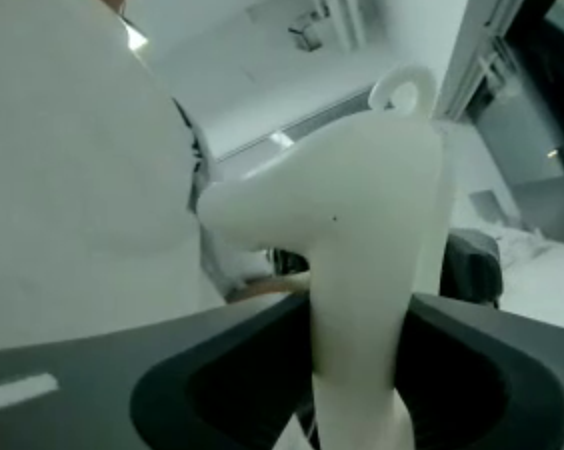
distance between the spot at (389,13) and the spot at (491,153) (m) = 1.50
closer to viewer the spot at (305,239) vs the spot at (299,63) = spot at (305,239)
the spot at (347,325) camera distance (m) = 0.09
